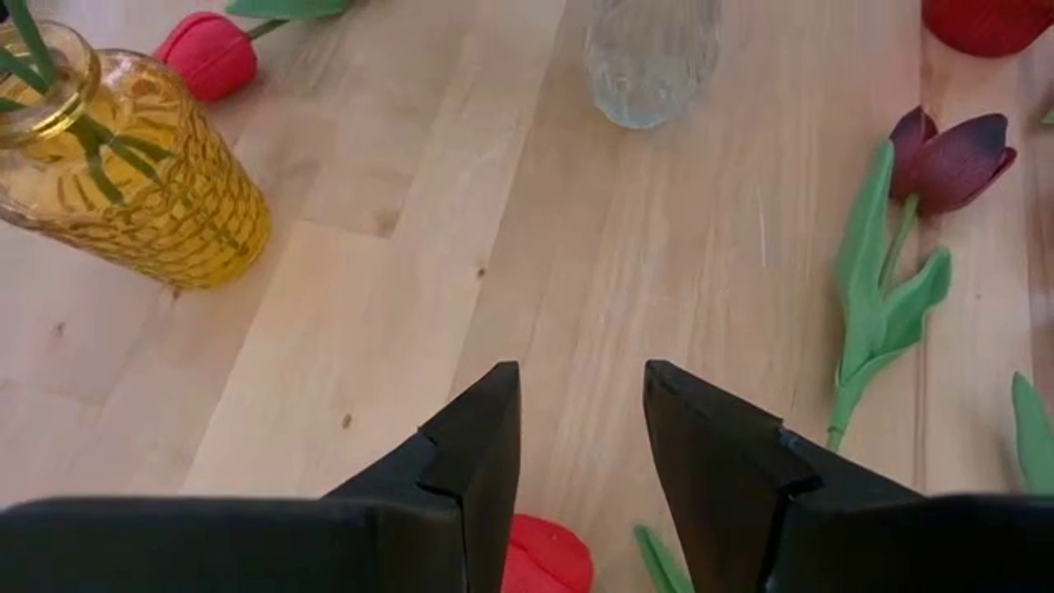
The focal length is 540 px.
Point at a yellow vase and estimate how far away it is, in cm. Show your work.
Location: (124, 183)
Edge pixels: (83, 248), (164, 64)
Apparent size = √((164 − 83)² + (248 − 64)²) = 201 px
Actual size ≈ 7.0 cm
Distance = focal length × actual size / apparent size = 540 × 7.0 / 201 = 18.8 cm
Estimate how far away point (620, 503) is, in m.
0.21
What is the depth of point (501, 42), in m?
0.28
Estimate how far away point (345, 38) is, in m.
0.29
